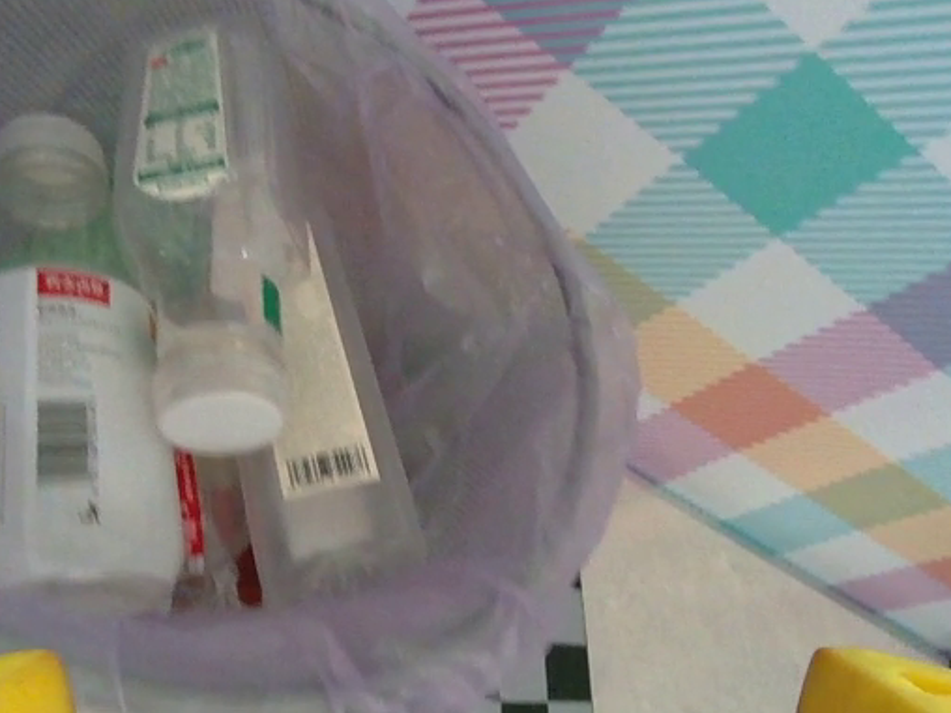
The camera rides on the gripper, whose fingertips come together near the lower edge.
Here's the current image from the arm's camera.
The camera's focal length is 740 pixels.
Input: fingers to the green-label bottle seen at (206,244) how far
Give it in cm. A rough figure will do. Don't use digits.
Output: Nineteen centimetres
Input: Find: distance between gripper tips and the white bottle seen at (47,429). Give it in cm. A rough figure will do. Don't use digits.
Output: Sixteen centimetres
